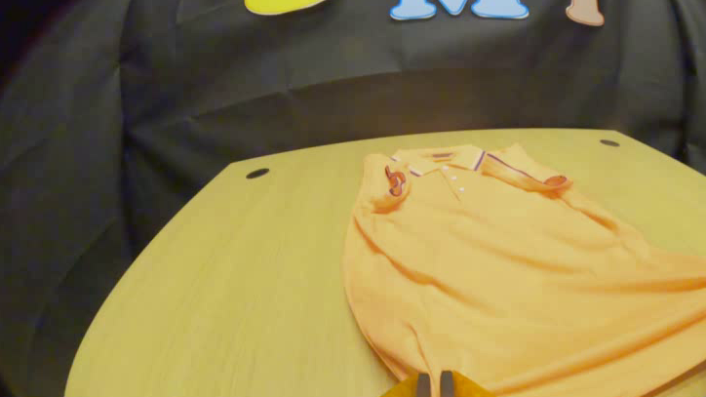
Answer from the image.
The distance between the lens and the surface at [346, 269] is 33.1 cm.
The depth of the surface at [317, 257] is 37.6 cm.
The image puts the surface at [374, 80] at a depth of 77.4 cm.
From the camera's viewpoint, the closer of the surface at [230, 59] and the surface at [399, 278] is the surface at [399, 278].
